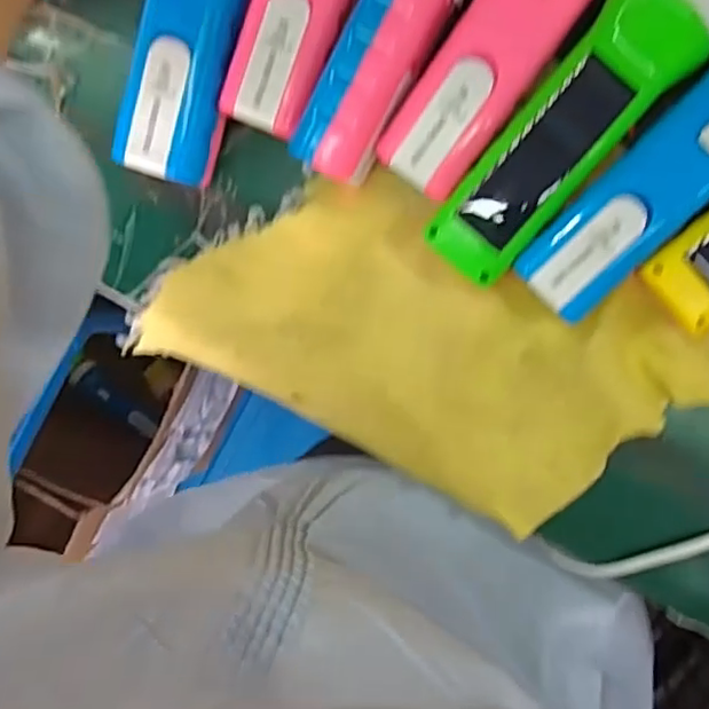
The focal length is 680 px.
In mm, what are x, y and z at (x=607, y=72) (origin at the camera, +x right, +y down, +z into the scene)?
(110, -122, 277)

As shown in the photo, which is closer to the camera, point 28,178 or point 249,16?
point 28,178

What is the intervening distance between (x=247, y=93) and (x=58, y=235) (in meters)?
0.119

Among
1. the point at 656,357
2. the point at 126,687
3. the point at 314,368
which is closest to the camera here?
the point at 126,687

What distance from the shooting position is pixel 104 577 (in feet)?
0.643

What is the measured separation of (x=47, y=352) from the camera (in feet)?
0.863

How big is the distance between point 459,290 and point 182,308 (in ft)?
0.465

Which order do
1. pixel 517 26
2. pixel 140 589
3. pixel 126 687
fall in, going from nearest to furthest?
pixel 126 687 → pixel 140 589 → pixel 517 26

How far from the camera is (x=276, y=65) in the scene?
315 mm

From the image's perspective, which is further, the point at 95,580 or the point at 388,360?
the point at 388,360

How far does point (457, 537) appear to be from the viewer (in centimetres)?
42.3

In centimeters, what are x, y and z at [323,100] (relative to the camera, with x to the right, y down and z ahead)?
(-1.1, -11.2, 30.4)

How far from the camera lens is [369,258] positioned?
34.1cm

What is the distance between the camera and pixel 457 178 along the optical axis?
30.4cm

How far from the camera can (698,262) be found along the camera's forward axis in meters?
0.279

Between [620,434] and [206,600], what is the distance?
200mm

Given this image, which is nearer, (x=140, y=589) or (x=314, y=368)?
(x=140, y=589)

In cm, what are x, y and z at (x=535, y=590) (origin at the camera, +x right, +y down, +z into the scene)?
(11.7, 15.1, 41.9)

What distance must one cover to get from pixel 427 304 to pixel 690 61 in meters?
0.161

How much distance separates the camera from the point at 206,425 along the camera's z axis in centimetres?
99.5

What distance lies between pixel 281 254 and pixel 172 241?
6.1 cm

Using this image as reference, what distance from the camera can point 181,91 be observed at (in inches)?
12.84

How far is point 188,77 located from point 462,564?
31.3cm
